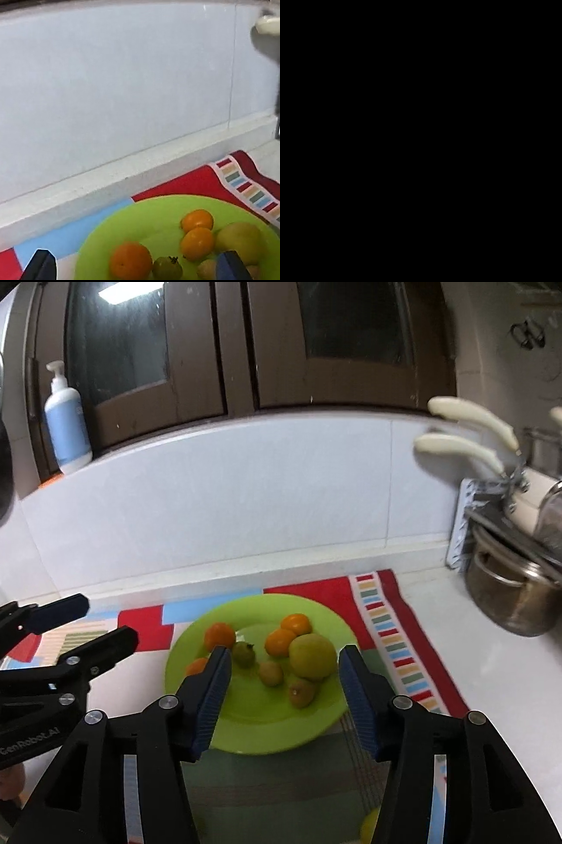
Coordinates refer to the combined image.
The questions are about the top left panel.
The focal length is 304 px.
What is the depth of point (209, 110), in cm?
42.4
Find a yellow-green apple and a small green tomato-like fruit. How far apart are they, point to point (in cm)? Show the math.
Yellow-green apple: at (241, 240), depth: about 27.5 cm
Small green tomato-like fruit: at (168, 270), depth: about 27.7 cm
Offset across the image: about 7.6 cm
Depth offset = 27.7 - 27.5 = 0.2 cm
Distance = sqrt(offset across the image^2 + depth offset^2) = sqrt(7.6^2 + 0.2^2) = 7.6 cm
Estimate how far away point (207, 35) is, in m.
0.359
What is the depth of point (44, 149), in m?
0.314
